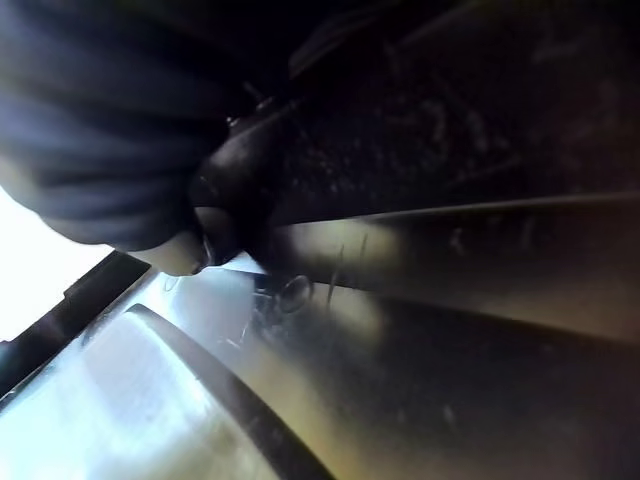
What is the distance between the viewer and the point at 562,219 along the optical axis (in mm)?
49

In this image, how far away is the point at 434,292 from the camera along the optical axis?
0.198 ft

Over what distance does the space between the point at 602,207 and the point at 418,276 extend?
2.9 centimetres

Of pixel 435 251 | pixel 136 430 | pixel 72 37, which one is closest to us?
pixel 72 37

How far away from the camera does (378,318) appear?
0.07m

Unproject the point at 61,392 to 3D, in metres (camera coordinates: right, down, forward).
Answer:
(-0.093, 0.053, 0.121)

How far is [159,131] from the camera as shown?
0.06 m

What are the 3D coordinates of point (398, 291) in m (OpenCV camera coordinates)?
(0.020, 0.008, 0.066)

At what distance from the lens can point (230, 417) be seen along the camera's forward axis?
7.4 centimetres

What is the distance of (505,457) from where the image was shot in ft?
0.14

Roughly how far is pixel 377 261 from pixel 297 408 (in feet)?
0.12

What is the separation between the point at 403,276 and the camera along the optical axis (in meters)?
0.07

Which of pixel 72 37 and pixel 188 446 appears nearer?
pixel 72 37

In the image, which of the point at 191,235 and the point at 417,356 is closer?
the point at 417,356

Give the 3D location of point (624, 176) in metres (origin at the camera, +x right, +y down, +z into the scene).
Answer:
(0.044, -0.011, 0.043)

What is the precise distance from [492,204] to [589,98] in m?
0.02

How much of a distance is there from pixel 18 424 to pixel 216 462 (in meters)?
0.12

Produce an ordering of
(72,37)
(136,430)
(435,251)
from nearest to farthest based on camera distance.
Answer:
(72,37) → (435,251) → (136,430)

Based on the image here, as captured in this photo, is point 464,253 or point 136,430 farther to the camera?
point 136,430

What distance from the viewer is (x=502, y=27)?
53mm

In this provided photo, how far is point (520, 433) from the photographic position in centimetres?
4.2
